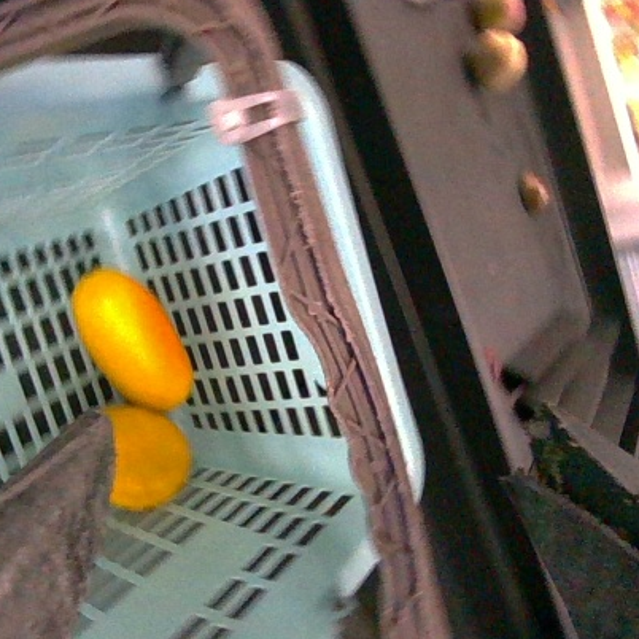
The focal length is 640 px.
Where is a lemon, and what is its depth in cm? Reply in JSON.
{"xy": [147, 458], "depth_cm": 42.6}
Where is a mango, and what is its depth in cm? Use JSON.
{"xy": [134, 334], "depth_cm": 42.2}
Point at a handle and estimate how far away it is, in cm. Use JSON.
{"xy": [305, 266], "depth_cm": 19.0}
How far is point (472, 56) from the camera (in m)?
0.940
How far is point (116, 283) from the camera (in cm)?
43.0
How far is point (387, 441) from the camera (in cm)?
18.9
